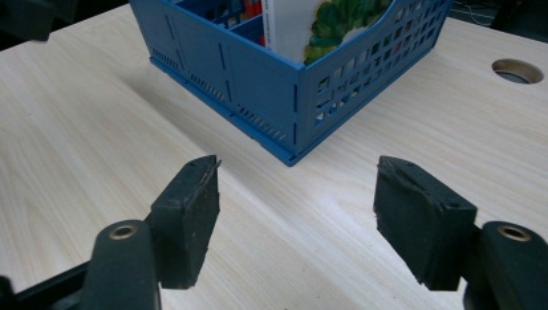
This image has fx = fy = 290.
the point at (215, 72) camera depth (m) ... 0.265
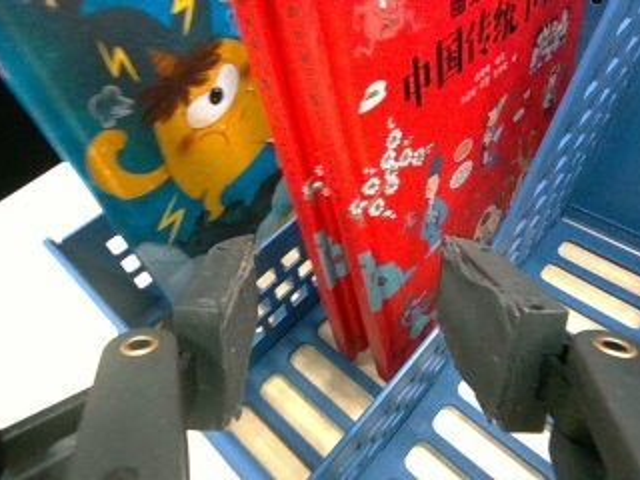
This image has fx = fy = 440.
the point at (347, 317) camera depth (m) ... 0.222
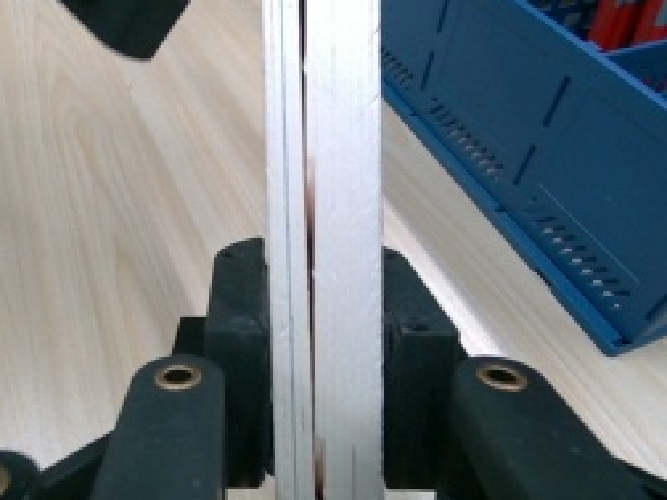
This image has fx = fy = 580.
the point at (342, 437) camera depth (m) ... 0.067
